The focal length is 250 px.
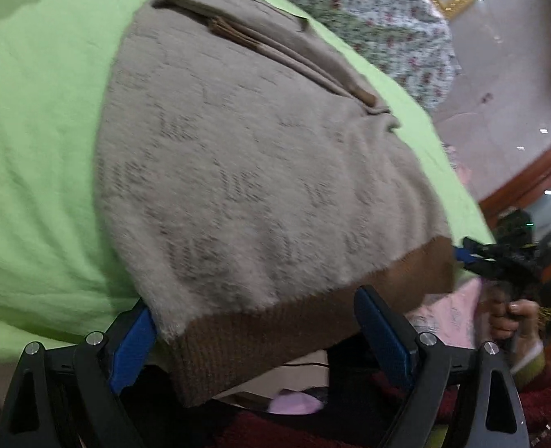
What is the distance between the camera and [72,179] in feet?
0.29

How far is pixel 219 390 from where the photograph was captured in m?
0.11

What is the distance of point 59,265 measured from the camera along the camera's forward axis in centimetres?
7.7

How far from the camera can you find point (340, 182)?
210 millimetres

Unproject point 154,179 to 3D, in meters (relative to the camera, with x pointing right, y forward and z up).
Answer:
(-0.058, 0.111, 0.021)

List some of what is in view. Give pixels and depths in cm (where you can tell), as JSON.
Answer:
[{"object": "bed sheet", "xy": [22, 146]}, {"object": "beige sweater", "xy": [251, 154], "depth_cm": 15.9}]

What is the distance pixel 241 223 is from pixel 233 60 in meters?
0.18

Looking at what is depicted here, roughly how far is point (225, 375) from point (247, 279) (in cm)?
5.2

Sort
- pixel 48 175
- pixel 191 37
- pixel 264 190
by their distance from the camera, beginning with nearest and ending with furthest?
pixel 48 175, pixel 264 190, pixel 191 37

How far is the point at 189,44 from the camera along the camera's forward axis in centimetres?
17.8

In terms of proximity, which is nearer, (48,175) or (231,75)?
(48,175)

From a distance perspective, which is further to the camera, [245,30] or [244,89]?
[245,30]

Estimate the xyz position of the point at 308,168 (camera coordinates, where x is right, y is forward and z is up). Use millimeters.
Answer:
(26, 192, 43)

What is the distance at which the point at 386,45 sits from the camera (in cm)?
65.2

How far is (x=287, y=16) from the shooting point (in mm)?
403

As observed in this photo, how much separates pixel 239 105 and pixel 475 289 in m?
2.12

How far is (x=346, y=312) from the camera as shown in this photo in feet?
0.56

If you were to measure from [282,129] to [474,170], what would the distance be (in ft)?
6.85
